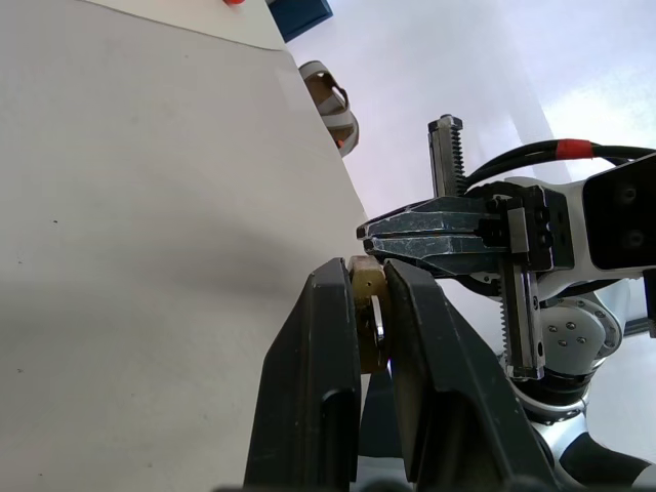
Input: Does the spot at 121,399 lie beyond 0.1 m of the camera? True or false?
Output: True.
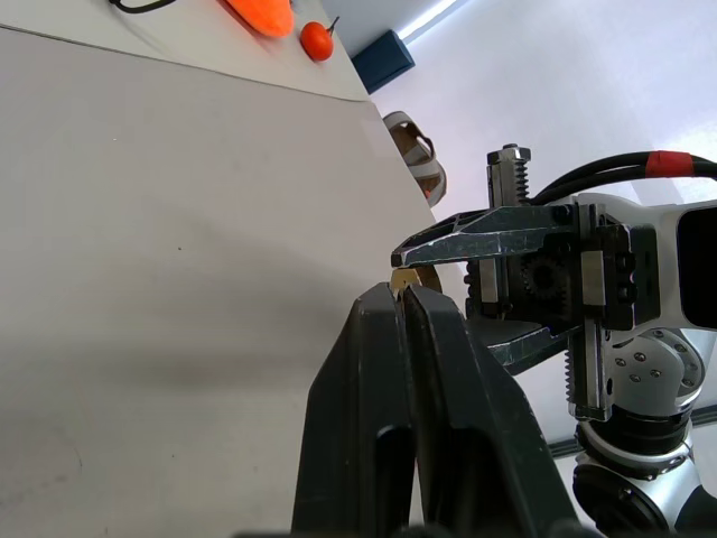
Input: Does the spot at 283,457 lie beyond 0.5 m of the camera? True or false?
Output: False.
